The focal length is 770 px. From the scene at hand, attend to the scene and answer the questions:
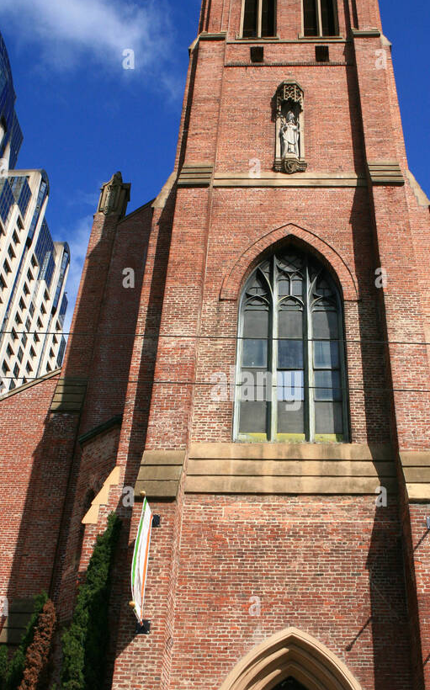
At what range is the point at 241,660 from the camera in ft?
34.9

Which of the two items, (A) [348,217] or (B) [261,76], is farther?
(B) [261,76]

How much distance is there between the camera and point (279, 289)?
15330 mm

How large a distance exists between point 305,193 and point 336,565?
27.0ft

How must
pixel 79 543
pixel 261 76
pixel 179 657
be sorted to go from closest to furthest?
pixel 179 657
pixel 79 543
pixel 261 76

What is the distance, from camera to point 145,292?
49.7 feet

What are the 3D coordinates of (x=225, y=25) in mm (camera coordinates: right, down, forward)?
(318, -8327, 21203)

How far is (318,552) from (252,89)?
475 inches

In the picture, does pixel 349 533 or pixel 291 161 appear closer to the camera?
pixel 349 533

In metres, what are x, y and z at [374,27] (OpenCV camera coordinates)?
(4.06, -7.97, 20.18)

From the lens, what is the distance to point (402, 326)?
1334 cm

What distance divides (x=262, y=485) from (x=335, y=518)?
129 cm

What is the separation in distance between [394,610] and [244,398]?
182 inches

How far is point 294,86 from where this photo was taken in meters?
18.5

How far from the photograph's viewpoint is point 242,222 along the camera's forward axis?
16047 mm

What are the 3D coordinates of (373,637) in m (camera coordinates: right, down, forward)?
(2.29, 4.23, 10.65)

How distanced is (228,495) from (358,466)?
216 cm

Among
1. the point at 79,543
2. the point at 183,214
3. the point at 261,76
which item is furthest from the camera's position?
the point at 261,76

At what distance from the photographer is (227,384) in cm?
1364

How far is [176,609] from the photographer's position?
11187 millimetres

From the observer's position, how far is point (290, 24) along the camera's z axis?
21.2m

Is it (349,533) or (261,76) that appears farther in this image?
(261,76)

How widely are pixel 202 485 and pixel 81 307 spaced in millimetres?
7181
